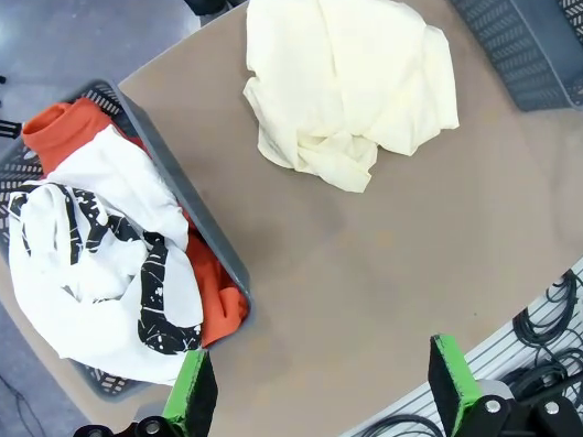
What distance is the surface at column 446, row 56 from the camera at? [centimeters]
44.2 cm
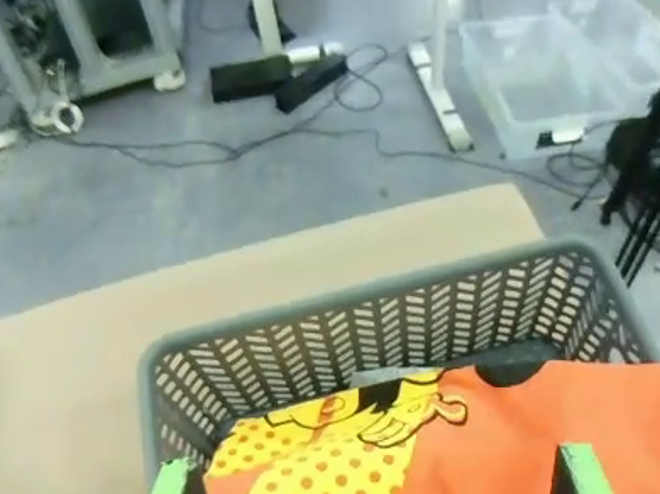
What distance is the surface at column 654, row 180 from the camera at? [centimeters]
162.1 cm
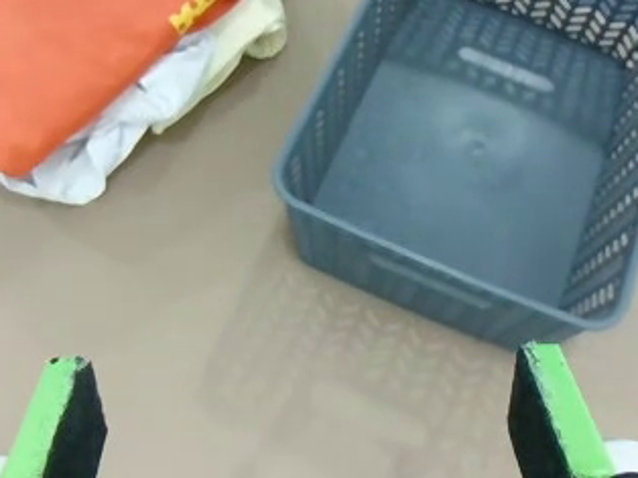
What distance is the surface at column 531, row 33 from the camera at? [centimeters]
61.0 cm
